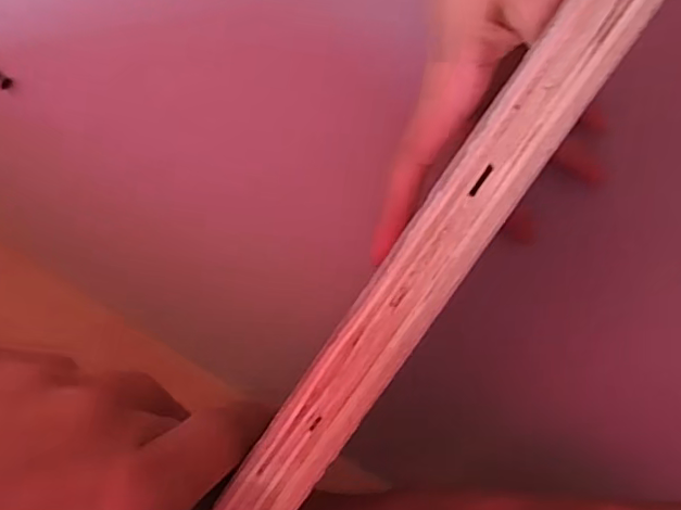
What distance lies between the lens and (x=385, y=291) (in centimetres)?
19.8

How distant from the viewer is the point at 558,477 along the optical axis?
49.2 cm

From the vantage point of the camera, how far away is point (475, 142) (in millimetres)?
194

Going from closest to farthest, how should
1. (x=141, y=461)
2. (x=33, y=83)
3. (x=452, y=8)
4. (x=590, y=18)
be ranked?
(x=141, y=461) < (x=590, y=18) < (x=452, y=8) < (x=33, y=83)

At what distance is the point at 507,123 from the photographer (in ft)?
0.634

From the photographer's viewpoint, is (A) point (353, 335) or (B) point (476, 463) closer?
(A) point (353, 335)

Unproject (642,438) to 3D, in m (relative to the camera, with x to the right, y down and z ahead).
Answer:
(0.229, 0.140, 0.458)

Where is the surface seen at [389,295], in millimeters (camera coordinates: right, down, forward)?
(16, 13, 198)

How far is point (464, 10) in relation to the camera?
26.8cm

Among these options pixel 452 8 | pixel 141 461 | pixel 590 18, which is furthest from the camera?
pixel 452 8

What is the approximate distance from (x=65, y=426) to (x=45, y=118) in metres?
0.239

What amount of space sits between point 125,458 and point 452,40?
205 mm

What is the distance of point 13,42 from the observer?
1.167 feet

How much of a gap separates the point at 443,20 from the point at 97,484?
0.716ft

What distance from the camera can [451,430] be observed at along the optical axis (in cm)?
57.0

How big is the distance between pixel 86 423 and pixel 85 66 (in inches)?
10.15

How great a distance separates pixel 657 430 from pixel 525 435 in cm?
11.4

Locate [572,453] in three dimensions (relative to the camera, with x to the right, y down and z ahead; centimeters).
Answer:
(19.0, 16.2, 49.4)

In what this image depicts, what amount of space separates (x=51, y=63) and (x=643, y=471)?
466 millimetres

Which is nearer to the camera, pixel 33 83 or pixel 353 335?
pixel 353 335

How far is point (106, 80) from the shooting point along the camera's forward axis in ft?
1.208

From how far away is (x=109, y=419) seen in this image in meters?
0.168
